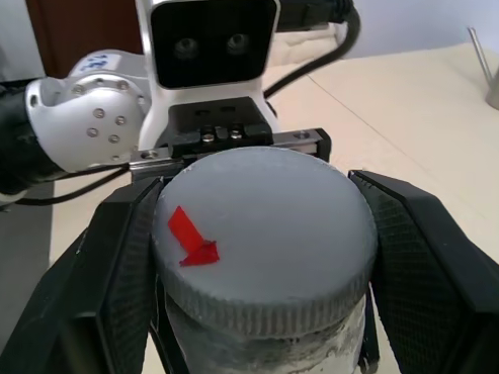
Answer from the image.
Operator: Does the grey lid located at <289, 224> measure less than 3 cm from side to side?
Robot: No.
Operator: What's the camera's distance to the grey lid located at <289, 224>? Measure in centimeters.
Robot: 8.3 cm, roughly.
